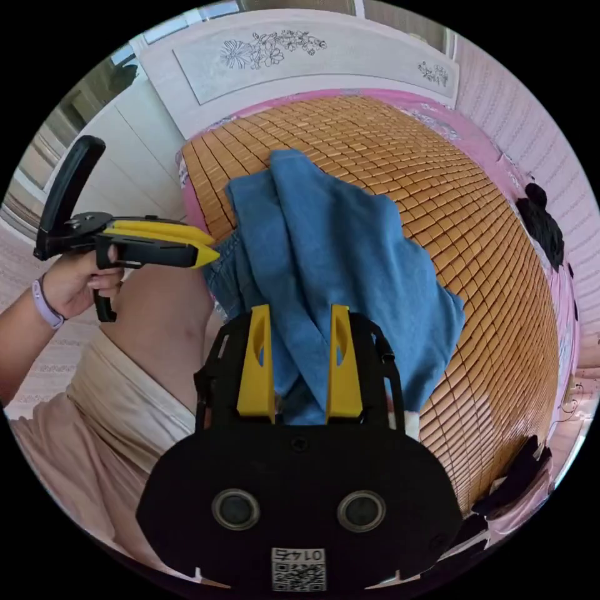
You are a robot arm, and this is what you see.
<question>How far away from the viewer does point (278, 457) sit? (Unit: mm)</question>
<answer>roughly 40 millimetres</answer>
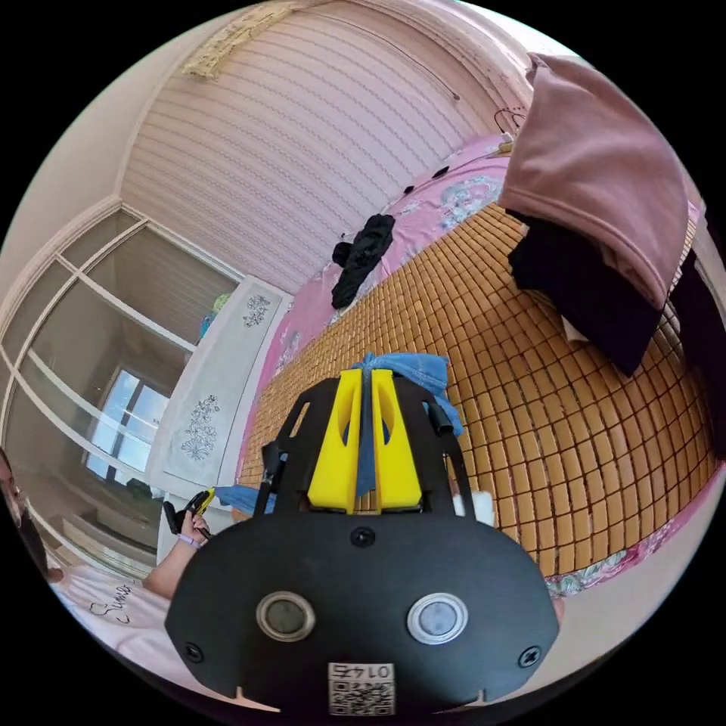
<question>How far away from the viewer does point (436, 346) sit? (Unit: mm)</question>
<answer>roughly 418 millimetres</answer>
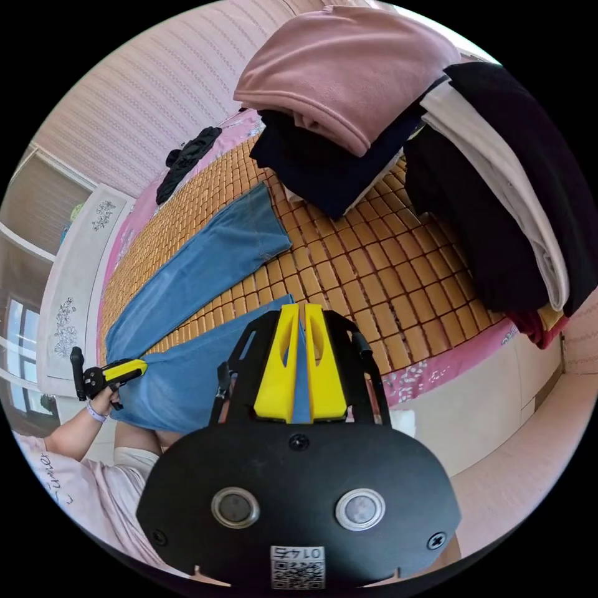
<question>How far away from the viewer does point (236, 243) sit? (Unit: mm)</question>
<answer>roughly 288 millimetres</answer>
